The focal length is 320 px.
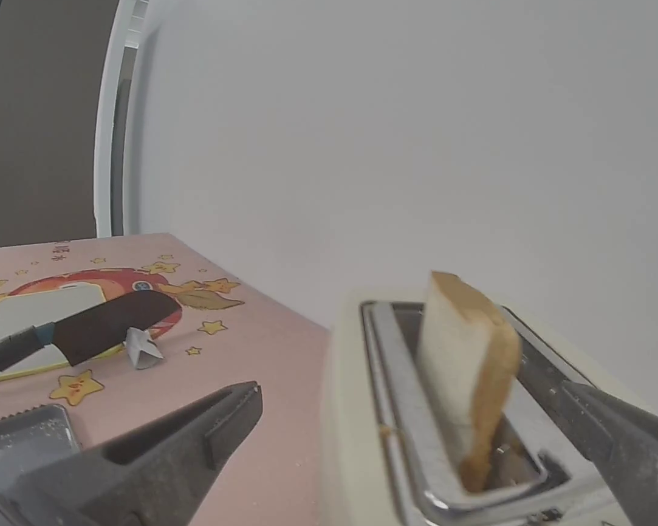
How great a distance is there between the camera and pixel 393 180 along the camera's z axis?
358 millimetres

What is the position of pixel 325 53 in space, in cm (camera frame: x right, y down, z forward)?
(-1.8, -30.7, 41.5)

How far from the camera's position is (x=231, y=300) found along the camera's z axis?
0.56 meters

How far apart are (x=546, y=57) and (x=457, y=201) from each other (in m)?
0.17

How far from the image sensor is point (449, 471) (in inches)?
3.05

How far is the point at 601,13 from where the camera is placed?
6.30 inches

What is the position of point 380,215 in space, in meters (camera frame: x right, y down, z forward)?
(0.062, -0.057, 0.378)

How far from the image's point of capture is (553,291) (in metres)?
0.24

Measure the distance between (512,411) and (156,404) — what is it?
33.3cm

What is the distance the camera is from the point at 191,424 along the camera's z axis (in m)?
0.08

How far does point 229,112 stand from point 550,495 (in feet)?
2.44

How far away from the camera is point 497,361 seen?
0.299 feet

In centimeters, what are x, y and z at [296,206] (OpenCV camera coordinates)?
(-5.1, -8.7, 49.6)

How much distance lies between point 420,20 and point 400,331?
1.168 ft

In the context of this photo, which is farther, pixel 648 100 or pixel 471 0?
pixel 471 0

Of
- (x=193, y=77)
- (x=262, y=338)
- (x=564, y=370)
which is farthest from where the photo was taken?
(x=193, y=77)

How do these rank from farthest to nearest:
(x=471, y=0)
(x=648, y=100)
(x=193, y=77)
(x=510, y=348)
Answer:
1. (x=193, y=77)
2. (x=471, y=0)
3. (x=648, y=100)
4. (x=510, y=348)

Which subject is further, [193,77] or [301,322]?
[193,77]

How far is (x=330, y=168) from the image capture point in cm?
43.2

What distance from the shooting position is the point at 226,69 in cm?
64.2

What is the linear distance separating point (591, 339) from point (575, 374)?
16.4 cm

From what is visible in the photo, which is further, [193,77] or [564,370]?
[193,77]

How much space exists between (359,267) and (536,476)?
0.35m
